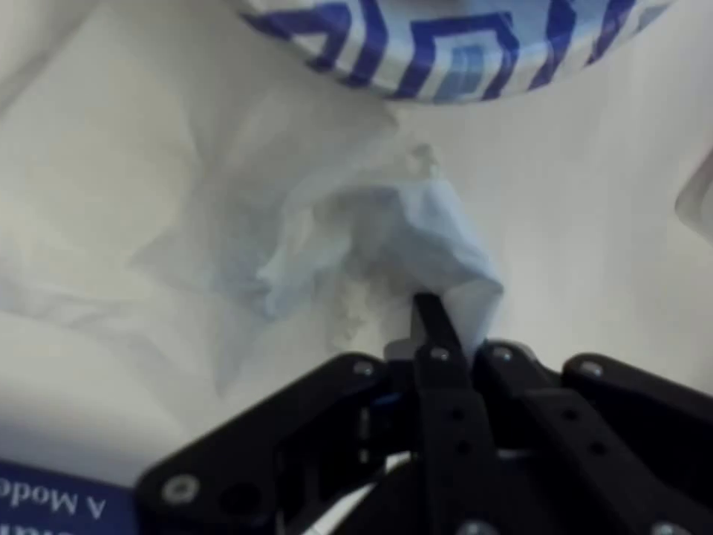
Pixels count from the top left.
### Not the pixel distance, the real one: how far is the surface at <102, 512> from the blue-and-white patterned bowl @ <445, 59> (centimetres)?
Roughly 16.4 centimetres

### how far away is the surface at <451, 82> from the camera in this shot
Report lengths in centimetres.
Roughly 11.1 centimetres

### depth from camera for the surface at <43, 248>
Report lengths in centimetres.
Roughly 13.2 centimetres

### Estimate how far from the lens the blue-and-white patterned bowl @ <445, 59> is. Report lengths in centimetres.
Roughly 10.9 centimetres

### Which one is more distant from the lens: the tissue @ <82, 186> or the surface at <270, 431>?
The tissue @ <82, 186>

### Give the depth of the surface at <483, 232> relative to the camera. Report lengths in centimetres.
Roughly 19.5 centimetres

